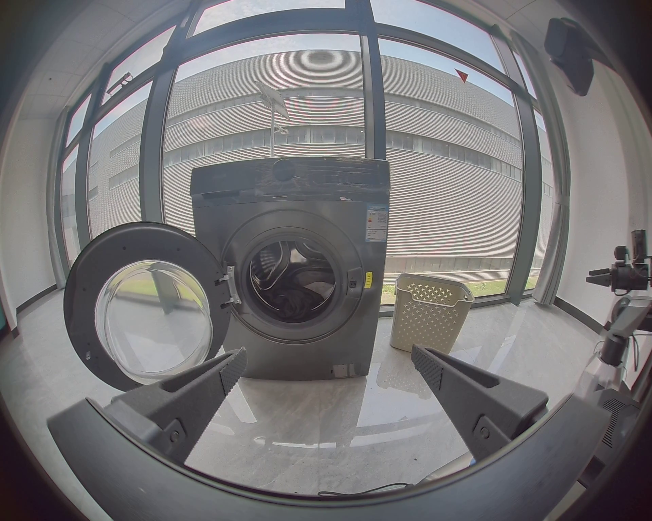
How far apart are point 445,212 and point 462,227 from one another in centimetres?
19.5

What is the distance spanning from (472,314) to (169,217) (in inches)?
94.22

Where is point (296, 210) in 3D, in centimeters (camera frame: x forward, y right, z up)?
(47.6, -8.1, 13.9)

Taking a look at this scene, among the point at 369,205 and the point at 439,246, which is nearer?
the point at 369,205

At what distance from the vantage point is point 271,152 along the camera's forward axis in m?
0.895

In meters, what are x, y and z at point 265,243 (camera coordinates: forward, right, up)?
(0.503, -0.177, 0.049)

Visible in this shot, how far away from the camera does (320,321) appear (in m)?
0.587

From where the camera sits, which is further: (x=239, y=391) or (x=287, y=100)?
(x=287, y=100)

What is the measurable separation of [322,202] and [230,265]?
34.1 cm

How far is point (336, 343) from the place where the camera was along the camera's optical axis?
24.12 inches

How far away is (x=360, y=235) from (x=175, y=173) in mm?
1355

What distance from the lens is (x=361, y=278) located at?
0.549m

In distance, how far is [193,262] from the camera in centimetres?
39.2

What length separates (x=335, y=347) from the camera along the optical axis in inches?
24.37

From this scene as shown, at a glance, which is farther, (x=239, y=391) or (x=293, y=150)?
(x=293, y=150)

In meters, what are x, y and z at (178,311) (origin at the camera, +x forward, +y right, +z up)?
(0.347, -0.360, -0.126)

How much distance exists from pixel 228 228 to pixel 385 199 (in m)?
0.467

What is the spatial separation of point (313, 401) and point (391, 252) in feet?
3.018

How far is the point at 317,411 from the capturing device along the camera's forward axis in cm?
54.6

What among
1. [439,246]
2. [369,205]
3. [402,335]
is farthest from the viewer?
[439,246]

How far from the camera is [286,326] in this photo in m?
0.585

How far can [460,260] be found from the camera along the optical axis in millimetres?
1130

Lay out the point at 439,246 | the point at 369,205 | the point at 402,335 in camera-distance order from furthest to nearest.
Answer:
the point at 439,246, the point at 402,335, the point at 369,205
